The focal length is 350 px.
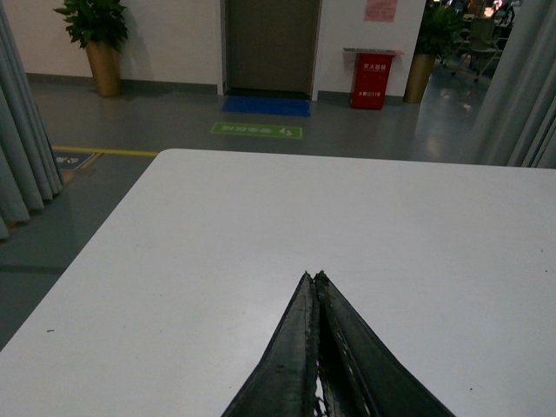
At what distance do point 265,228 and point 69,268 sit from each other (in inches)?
9.55

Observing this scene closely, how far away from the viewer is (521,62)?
120.1cm

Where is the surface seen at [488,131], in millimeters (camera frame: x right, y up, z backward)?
(837, 326, -1364)

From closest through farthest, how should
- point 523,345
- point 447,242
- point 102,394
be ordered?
point 102,394, point 523,345, point 447,242

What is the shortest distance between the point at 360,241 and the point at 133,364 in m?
0.305

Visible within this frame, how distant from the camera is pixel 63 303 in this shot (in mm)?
349

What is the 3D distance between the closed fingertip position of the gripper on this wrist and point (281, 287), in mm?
289

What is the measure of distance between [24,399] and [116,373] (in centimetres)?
6.6

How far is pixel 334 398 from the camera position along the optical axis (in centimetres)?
7.5

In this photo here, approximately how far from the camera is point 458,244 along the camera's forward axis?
1.560ft

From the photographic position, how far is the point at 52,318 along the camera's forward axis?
1.091 ft

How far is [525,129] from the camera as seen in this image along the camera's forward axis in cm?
113.6

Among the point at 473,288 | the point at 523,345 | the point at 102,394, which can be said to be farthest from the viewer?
the point at 473,288

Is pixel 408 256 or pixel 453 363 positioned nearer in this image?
pixel 453 363

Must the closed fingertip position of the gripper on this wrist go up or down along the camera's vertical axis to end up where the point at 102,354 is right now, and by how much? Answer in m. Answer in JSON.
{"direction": "down", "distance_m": 0.102}

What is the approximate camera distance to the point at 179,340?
317 millimetres

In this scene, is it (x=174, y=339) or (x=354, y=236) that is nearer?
(x=174, y=339)

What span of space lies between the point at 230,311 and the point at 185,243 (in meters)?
0.134

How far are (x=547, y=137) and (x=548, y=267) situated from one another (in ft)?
2.849

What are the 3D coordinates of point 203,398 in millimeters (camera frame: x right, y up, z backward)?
(-58, -145, -271)

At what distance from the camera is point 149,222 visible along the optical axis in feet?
1.583

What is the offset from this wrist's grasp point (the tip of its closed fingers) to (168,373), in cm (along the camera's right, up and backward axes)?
(-10.0, -11.2, -18.7)

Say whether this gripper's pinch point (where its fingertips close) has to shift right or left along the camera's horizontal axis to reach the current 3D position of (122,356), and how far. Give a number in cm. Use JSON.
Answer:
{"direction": "left", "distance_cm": 14.4}

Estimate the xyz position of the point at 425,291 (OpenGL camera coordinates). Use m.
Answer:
(0.167, -0.088, -0.392)

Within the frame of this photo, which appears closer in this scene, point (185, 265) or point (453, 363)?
point (453, 363)

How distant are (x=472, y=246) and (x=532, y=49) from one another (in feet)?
3.505

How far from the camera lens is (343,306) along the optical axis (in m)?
0.083
